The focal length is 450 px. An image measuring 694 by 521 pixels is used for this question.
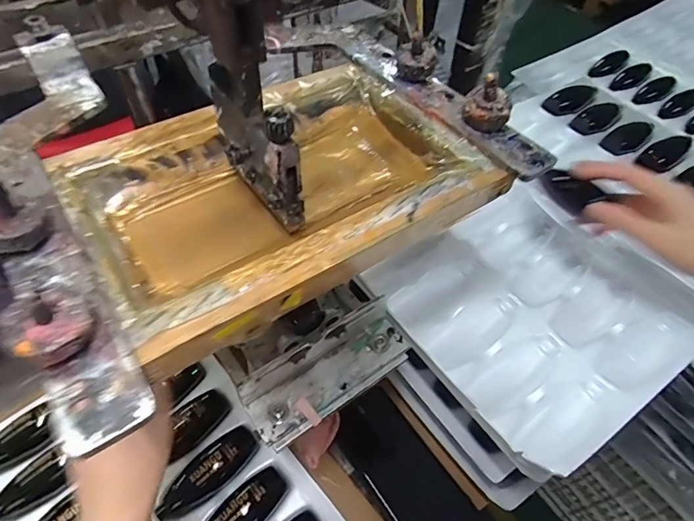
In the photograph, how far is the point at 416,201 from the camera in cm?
25.8

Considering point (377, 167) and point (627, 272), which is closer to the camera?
point (377, 167)

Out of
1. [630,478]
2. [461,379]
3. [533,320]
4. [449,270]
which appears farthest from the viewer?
[630,478]

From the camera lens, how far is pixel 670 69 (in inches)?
34.73

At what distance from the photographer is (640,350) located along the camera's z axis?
40.8 centimetres

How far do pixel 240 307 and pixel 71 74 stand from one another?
0.222m

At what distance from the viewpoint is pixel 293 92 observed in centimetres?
32.7

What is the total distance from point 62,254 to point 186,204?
8.2cm

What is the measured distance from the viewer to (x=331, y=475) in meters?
0.450

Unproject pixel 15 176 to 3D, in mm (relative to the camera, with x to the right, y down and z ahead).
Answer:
(-185, -47, 250)

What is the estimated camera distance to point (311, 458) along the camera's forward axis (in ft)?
1.464

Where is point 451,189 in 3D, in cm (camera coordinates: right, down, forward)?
(6.2, -4.3, 26.7)

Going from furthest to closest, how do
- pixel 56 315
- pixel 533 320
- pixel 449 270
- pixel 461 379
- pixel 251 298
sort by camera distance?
pixel 449 270 > pixel 533 320 > pixel 461 379 > pixel 251 298 > pixel 56 315

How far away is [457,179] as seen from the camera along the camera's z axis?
0.270 m

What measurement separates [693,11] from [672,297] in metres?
0.951

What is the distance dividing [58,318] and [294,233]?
12.9 centimetres

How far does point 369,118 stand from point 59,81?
214 mm

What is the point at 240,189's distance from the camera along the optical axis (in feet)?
0.945

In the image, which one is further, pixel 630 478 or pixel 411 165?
pixel 630 478

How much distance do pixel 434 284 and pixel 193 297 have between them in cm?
28.8

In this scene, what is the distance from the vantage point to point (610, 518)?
107.2cm

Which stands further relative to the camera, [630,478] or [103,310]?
[630,478]

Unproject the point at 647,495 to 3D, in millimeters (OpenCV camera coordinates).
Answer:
(620, 485, 920)
